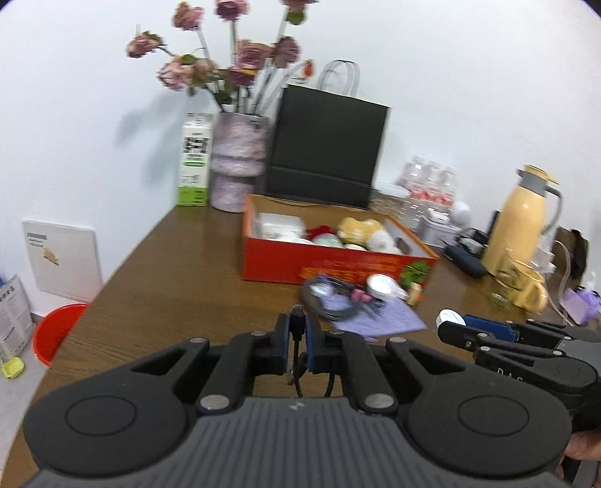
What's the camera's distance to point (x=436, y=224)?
70.2 centimeters
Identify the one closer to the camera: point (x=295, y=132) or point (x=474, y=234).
point (x=295, y=132)
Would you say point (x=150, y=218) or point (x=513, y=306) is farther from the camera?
point (x=150, y=218)
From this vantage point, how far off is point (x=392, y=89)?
64.8 centimeters
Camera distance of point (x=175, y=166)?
70.6 centimeters
